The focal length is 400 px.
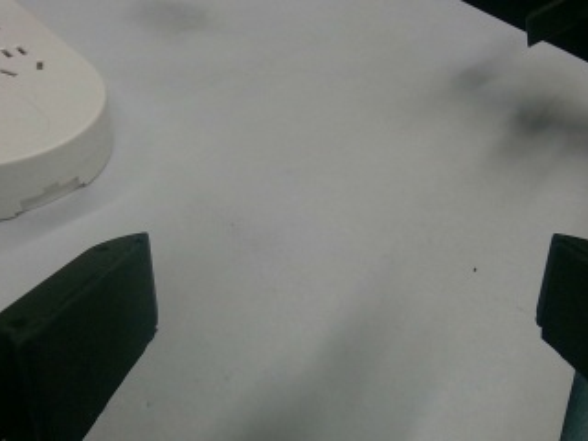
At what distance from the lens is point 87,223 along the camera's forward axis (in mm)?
179

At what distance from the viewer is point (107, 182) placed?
196 millimetres

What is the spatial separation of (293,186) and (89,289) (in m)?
0.161

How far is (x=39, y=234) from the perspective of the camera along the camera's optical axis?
0.171 metres

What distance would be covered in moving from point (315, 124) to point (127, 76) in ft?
0.398

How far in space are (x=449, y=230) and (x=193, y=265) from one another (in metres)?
0.144

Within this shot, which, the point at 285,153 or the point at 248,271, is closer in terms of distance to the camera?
the point at 248,271

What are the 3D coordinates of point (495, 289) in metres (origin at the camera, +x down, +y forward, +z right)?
(0.036, 0.206, 0.106)

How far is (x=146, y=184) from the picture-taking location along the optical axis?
200 mm

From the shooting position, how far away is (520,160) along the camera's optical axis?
0.294 metres

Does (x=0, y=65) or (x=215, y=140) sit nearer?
(x=0, y=65)

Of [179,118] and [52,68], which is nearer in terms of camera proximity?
[52,68]

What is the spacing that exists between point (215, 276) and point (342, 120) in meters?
0.151

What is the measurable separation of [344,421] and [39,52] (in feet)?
0.706

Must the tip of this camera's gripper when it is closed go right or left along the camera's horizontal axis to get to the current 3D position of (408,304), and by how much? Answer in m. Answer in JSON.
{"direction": "right", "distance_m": 0.041}

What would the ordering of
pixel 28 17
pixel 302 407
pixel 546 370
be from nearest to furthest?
pixel 302 407
pixel 546 370
pixel 28 17

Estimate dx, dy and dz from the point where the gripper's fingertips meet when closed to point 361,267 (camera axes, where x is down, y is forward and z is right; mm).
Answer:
(16, 83, 19)

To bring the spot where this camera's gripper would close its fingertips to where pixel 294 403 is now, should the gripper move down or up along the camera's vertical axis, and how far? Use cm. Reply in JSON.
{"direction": "down", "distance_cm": 6.1}

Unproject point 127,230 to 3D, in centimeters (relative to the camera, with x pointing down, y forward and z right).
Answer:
(0.5, 18.2, -7.4)

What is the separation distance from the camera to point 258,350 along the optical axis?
6.26 inches

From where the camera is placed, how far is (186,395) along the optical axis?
14.3 cm

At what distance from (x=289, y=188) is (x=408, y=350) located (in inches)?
4.07

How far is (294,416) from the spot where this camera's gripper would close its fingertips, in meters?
0.074

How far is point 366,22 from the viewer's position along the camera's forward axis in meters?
0.391

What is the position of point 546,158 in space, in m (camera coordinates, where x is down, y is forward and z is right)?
(-0.048, 0.304, 0.199)

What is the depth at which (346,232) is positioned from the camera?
0.209 m

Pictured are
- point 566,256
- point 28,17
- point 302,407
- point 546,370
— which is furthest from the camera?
point 28,17
